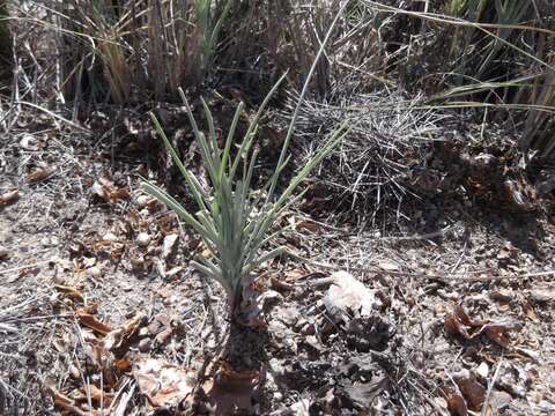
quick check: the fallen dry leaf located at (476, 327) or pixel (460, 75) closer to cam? The fallen dry leaf located at (476, 327).
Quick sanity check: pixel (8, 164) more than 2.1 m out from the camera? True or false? False.
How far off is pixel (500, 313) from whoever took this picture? Approx. 0.917 m.
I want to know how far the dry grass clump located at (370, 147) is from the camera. Approx. 0.992 m.
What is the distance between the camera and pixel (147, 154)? Approx. 1.007 m.
